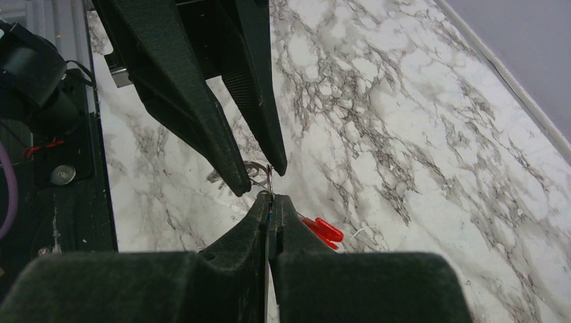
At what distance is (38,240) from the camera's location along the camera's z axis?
0.355 metres

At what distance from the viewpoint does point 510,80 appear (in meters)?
0.563

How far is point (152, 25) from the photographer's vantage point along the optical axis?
0.351 feet

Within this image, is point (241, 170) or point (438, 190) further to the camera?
point (438, 190)

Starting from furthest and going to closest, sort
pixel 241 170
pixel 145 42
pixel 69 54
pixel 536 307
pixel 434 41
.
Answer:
pixel 434 41 → pixel 69 54 → pixel 536 307 → pixel 241 170 → pixel 145 42

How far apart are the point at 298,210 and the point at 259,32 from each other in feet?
1.009

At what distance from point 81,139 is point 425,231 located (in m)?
0.509

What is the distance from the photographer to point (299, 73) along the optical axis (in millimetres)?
516

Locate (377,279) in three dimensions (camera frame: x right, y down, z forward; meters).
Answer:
(0.010, 0.013, 0.033)

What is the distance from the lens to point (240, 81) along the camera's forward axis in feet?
0.448

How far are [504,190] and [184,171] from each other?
0.492 meters

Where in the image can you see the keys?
(267, 180)

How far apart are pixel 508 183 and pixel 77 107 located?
2.211ft

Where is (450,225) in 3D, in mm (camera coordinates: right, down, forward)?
(235, 89, 420)

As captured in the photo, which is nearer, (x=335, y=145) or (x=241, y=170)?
(x=241, y=170)

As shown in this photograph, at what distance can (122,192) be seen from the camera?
395 mm

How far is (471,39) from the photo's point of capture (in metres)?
0.606

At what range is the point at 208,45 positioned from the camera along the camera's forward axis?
0.485ft
